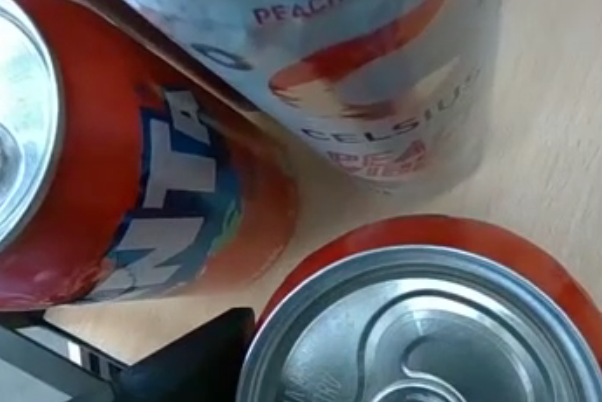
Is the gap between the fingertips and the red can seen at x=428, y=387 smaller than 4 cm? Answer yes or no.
Yes

